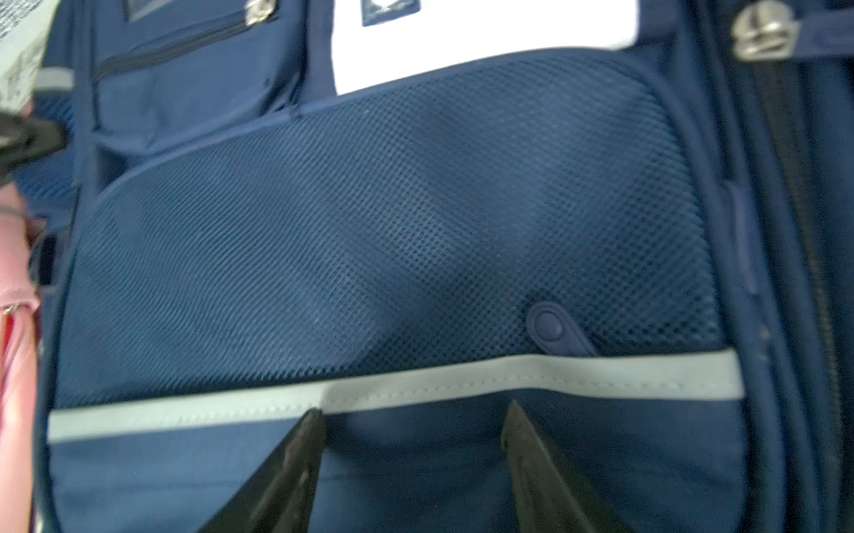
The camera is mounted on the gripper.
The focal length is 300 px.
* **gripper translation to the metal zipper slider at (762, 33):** right 85mm, up 102mm, forward 28mm
